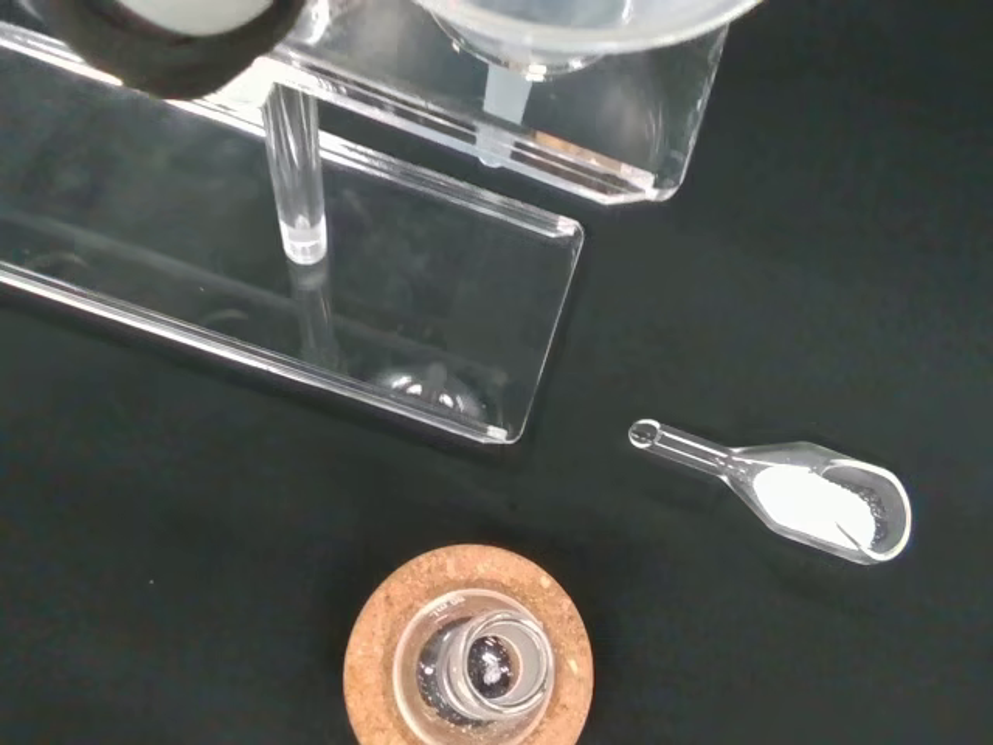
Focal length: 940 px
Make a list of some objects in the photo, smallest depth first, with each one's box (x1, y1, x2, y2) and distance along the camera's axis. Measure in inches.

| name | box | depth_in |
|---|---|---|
| white powder | [754, 466, 877, 548] | 13.8 |
| glass scoop | [628, 419, 911, 565] | 13.9 |
| clear acrylic stand | [0, 23, 582, 444] | 14.0 |

